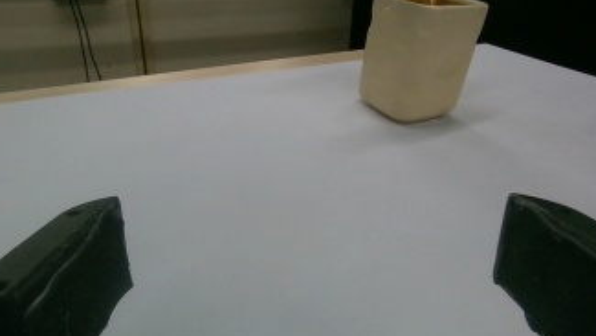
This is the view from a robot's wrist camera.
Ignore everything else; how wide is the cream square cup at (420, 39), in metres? 0.097 m
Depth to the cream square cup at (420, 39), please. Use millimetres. 341 mm
